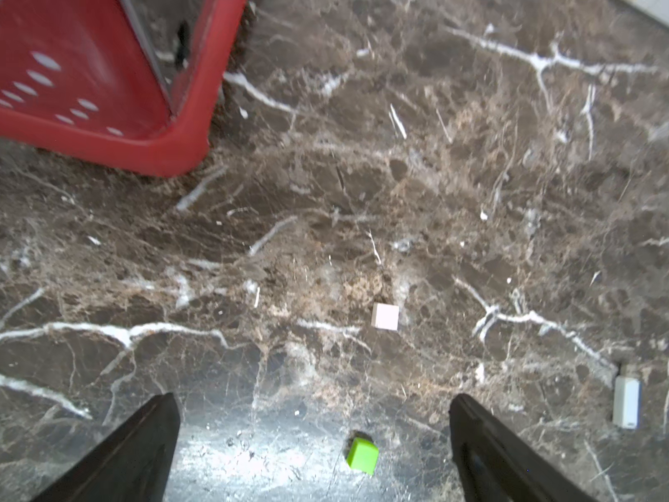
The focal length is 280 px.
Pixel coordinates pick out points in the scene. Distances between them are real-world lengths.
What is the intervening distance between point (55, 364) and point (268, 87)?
0.212m

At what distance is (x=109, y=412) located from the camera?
0.516ft

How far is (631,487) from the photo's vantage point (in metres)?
0.294

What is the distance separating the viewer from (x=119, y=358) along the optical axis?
0.525 ft

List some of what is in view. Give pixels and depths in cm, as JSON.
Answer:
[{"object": "red toaster", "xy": [55, 79], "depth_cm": 8.8}, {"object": "green cap", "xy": [362, 455], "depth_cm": 20.0}]

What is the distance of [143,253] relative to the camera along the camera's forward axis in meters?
0.166

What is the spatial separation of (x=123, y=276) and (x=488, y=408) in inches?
11.41

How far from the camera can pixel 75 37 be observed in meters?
0.074

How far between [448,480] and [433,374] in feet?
0.260

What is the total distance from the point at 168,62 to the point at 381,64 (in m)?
0.166

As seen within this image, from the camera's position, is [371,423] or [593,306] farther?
[593,306]

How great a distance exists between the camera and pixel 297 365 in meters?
0.195

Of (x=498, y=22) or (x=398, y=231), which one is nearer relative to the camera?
(x=398, y=231)

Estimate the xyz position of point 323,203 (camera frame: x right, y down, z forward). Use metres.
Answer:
(-0.009, -0.033, 0.205)

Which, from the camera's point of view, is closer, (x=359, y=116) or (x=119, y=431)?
(x=119, y=431)

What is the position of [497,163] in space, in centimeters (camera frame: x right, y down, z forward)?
(14.0, -7.1, 25.8)

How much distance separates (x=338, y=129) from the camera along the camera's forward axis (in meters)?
0.211

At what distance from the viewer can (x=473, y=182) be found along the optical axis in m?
0.249
